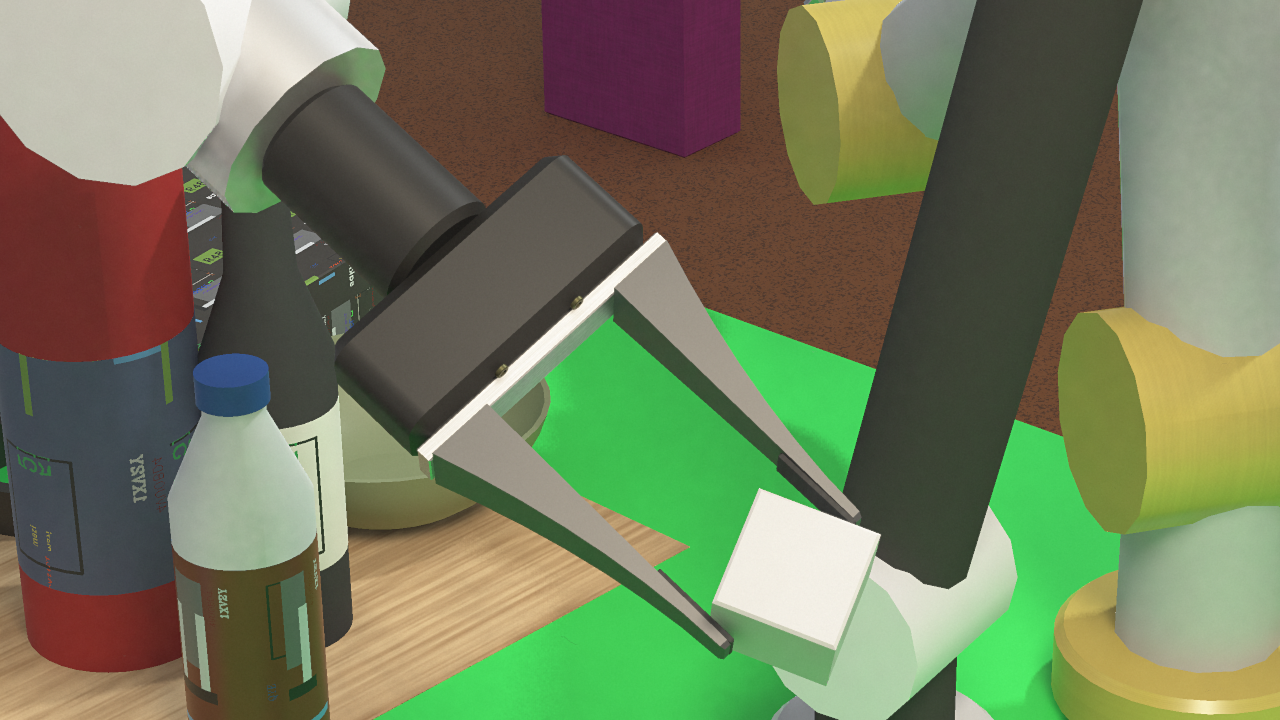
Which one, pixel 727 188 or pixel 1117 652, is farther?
pixel 727 188

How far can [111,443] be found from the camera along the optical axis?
1369 mm

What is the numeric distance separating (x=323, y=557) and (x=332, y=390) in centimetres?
7.8

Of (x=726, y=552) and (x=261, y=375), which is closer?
(x=261, y=375)

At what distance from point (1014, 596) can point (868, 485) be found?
26.3 centimetres

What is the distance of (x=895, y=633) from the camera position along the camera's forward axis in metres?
1.23

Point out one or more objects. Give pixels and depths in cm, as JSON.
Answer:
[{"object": "cube", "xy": [794, 585], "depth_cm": 99.0}]

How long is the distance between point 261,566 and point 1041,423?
215.2 centimetres

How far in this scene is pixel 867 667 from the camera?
1242 millimetres

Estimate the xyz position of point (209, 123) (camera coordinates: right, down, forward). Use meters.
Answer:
(-0.140, -0.077, 1.040)

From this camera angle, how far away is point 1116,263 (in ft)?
12.15

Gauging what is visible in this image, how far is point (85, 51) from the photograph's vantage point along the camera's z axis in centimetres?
104.5

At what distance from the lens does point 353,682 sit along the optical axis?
1409mm

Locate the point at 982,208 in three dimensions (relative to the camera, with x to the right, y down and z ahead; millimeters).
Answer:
(123, -54, 1143)

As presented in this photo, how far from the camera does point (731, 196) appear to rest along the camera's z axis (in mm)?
3891

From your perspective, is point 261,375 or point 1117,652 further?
point 1117,652

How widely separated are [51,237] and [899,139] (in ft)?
1.26

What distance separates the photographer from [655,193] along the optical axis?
390.3 cm
